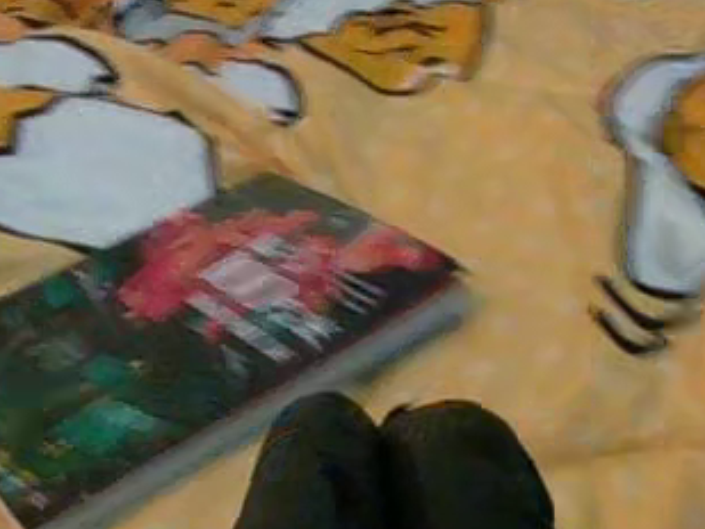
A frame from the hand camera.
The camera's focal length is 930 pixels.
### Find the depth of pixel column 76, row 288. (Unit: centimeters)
38.9 cm

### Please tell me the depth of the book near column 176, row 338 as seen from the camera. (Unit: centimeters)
35.2 cm

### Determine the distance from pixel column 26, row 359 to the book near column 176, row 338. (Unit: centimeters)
6.0 cm

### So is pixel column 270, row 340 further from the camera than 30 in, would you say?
no

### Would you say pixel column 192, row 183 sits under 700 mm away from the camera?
yes

